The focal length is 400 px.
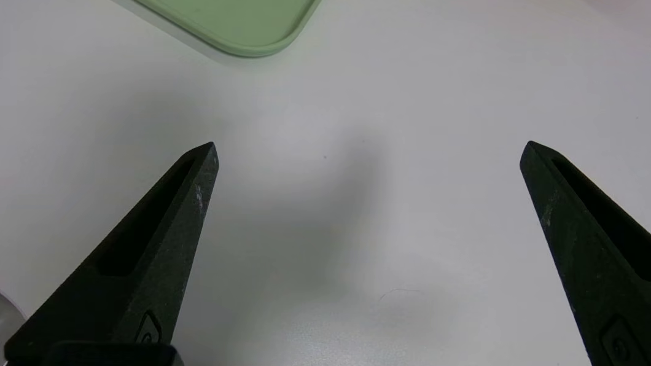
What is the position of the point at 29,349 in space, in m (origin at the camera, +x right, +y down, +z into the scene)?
(-0.044, 0.025, 0.060)

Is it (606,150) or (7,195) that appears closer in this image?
(7,195)

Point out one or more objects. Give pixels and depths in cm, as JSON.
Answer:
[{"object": "white desk", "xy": [398, 102], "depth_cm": 24.2}]

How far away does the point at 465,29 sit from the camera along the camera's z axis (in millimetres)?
272

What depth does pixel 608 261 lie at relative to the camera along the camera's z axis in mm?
75

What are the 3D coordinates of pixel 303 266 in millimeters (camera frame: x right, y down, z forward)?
(-11, 42, 202)

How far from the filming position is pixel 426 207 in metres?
0.23

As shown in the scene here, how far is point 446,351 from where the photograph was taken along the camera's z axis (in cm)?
21.3

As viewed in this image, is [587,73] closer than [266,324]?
No

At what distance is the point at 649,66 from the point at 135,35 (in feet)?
1.27

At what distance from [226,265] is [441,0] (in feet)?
0.74

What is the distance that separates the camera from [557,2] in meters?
0.31

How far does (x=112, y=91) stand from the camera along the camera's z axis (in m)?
0.20

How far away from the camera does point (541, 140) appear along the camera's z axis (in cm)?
26.7

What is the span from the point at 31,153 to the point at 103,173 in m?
0.03

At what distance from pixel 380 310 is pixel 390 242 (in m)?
0.04

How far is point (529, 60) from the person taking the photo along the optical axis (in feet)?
0.93

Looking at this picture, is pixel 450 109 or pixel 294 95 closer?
pixel 294 95
